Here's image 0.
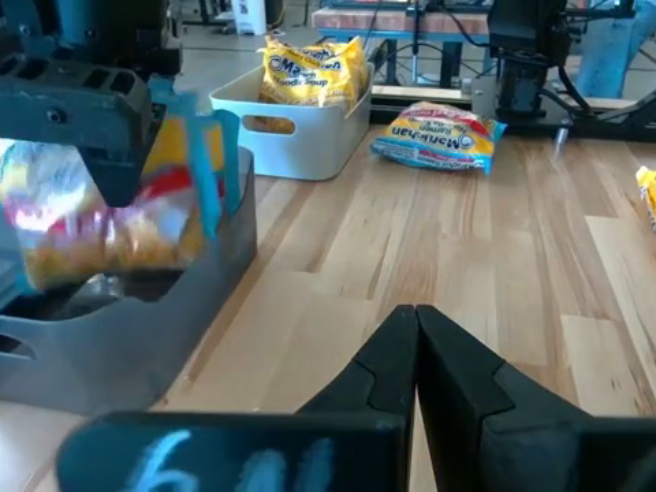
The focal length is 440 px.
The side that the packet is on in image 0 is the right.
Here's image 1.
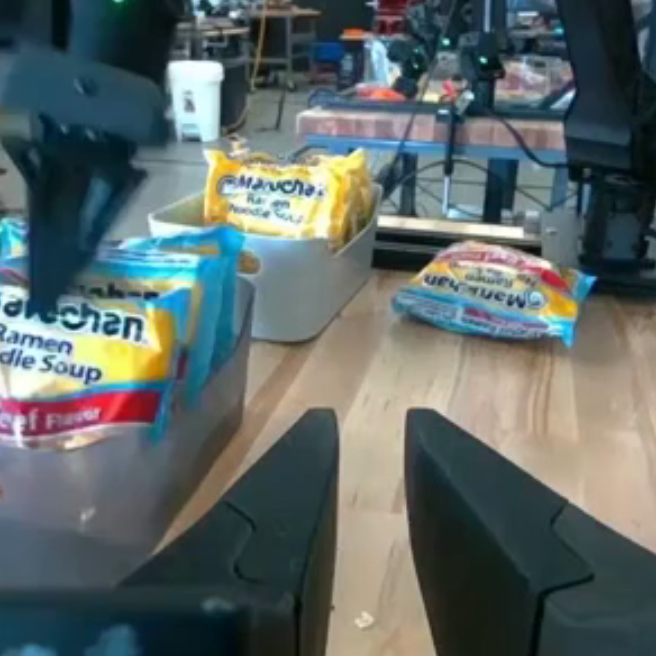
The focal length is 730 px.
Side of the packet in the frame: right.
